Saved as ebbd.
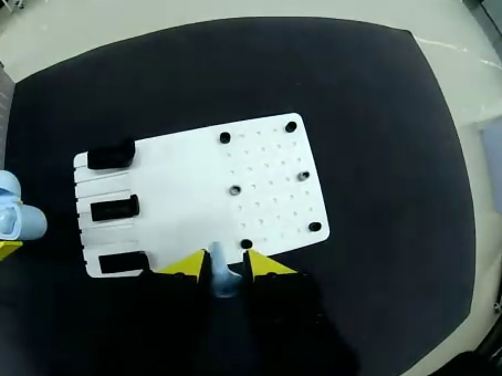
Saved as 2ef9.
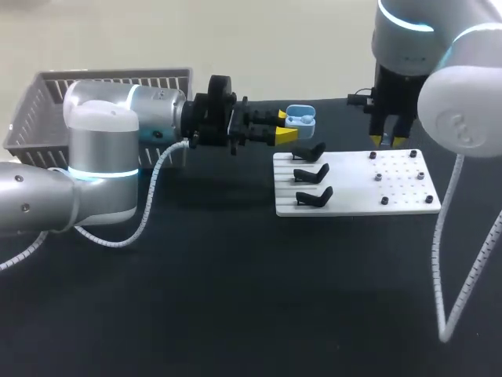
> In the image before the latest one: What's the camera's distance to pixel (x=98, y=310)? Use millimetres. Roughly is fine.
Its depth is about 218 millimetres.
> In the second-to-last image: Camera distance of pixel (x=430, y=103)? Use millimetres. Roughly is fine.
I'd estimate 330 millimetres.
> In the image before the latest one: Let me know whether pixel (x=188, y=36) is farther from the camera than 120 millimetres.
Yep
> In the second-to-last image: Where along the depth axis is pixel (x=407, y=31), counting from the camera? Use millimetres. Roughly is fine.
Roughly 361 millimetres from the viewpoint.
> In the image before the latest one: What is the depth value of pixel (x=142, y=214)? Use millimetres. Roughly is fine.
The depth is 242 millimetres.
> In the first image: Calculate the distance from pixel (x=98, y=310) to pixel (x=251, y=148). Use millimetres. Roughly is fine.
I'd say 281 millimetres.
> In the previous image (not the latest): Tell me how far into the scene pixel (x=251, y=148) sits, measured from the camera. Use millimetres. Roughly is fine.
Estimated at 269 millimetres.
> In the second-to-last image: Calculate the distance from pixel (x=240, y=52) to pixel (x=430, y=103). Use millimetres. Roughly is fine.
I'd say 368 millimetres.
